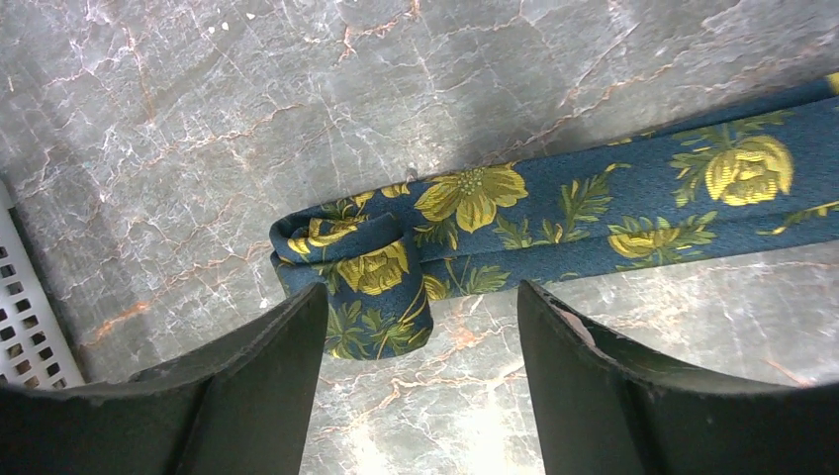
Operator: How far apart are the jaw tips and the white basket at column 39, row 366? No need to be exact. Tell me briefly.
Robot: Approximately 0.24 metres.
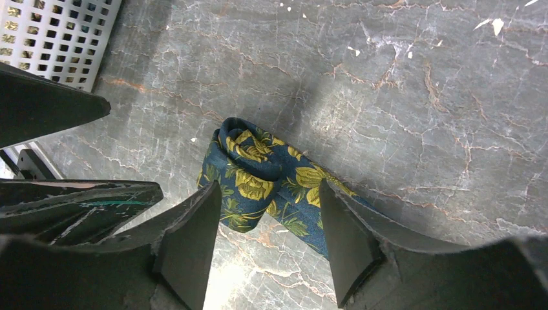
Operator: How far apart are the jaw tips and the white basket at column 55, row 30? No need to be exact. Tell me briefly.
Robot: Approximately 0.23 metres.
